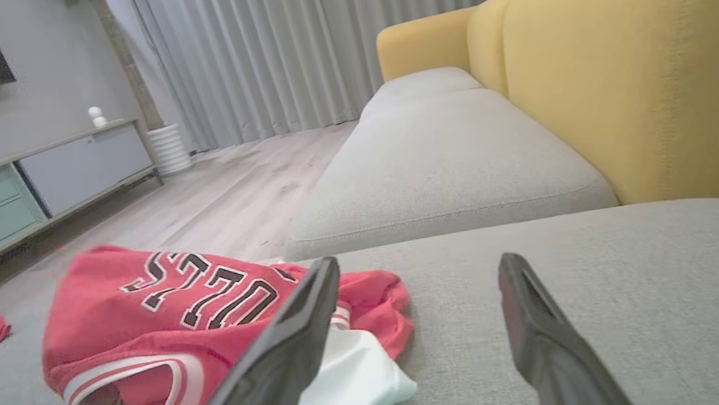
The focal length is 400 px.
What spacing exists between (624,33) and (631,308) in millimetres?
456

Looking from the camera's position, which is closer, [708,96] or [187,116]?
[708,96]

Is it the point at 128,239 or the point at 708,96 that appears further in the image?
the point at 128,239

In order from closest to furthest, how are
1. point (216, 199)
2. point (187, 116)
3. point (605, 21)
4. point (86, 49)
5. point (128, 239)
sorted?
point (605, 21) → point (128, 239) → point (216, 199) → point (86, 49) → point (187, 116)

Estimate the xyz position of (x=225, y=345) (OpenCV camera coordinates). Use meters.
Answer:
(-0.089, 0.096, 0.271)

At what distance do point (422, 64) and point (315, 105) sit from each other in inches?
54.32

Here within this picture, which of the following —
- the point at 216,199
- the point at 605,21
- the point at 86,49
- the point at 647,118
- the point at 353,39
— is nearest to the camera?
the point at 647,118

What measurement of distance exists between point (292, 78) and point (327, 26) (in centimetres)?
54.4

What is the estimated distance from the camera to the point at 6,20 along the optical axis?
258.3 cm

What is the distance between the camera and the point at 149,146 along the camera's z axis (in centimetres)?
304.0

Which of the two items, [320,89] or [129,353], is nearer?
[129,353]

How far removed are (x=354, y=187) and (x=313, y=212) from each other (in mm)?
86

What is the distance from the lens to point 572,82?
0.752 meters

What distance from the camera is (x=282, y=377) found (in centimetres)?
7.2

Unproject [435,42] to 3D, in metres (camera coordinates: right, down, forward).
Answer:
(0.500, -1.050, 2.639)

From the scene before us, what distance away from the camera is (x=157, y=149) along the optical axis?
323.2 cm

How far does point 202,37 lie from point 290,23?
2.602 ft

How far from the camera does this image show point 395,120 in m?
1.201

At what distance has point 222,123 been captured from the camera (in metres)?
4.027

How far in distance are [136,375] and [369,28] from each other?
11.958 feet

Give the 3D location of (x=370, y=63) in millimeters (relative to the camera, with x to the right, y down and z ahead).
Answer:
(111, -1231, 3634)

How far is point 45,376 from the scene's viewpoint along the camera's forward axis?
0.295 m

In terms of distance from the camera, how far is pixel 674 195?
0.502m
